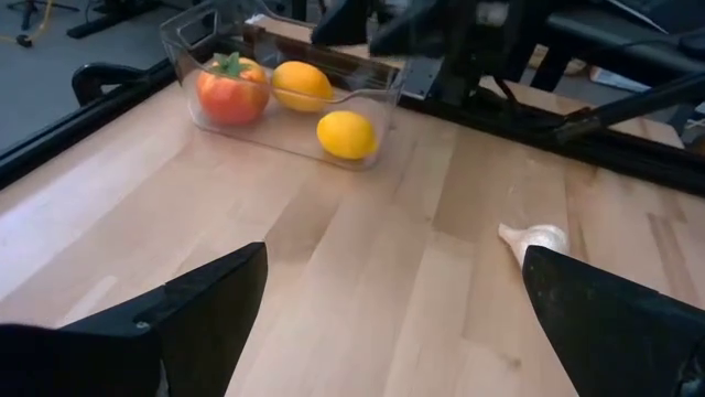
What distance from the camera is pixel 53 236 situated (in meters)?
0.296

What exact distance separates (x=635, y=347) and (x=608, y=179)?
1.544 feet

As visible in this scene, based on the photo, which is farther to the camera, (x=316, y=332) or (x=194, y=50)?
(x=194, y=50)

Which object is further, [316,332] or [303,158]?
[303,158]

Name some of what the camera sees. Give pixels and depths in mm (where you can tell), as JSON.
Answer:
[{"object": "clear bin", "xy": [380, 105]}, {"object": "tomato", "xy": [231, 90], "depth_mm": 381}, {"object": "lemon", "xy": [346, 133], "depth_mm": 376}]

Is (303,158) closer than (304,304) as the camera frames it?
No

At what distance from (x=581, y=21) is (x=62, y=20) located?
2997 mm

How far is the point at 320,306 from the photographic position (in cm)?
28.4

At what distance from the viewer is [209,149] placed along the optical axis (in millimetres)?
394

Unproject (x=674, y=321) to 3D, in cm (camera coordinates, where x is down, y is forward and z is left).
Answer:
(2.0, 6.0, -5.5)

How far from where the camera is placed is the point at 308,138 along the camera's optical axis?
40.3 cm

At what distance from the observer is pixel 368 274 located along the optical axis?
1.015 feet

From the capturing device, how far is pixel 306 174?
1.262 feet

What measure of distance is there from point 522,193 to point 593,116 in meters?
0.136

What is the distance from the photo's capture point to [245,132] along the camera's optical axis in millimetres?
408

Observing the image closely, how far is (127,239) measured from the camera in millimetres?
303

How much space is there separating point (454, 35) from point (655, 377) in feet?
0.847

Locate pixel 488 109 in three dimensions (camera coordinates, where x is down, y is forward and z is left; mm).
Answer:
(-128, 490, -183)
